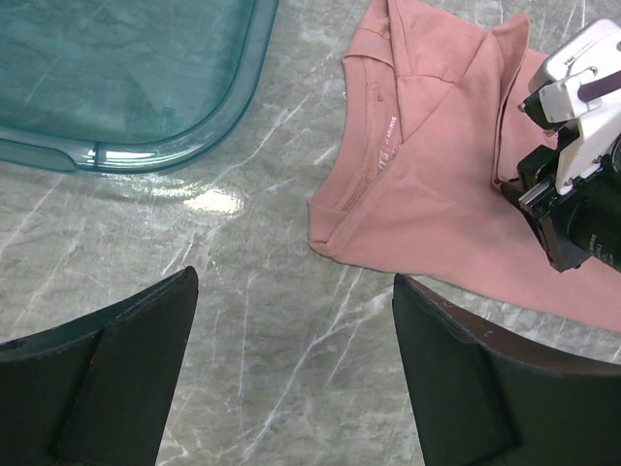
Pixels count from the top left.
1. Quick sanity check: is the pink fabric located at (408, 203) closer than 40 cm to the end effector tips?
Yes.
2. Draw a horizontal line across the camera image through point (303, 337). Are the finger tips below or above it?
Above.
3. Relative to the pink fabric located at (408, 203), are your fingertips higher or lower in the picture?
Lower.
